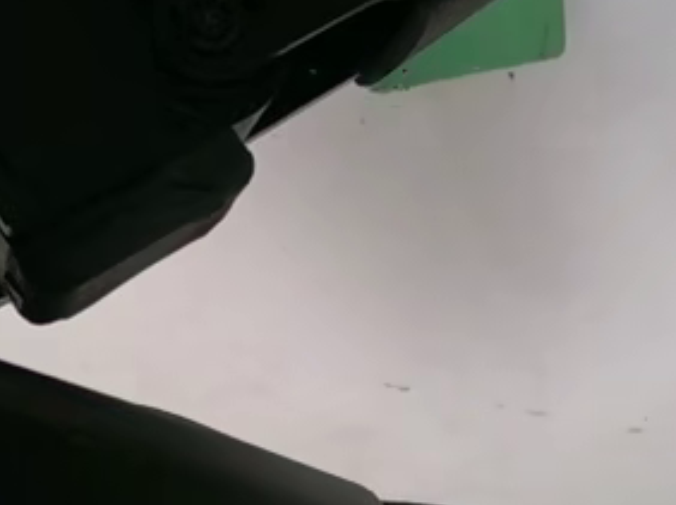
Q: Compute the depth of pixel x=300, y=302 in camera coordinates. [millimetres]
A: Approximately 313 millimetres.
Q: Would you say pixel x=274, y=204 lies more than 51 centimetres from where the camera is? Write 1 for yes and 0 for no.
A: 0
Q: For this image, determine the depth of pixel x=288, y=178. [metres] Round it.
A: Its depth is about 0.28 metres.
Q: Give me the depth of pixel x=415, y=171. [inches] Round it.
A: 11 inches.
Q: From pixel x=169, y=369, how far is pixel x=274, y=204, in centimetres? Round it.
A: Estimated: 8 centimetres.
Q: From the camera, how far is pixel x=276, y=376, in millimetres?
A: It's 334 millimetres away.
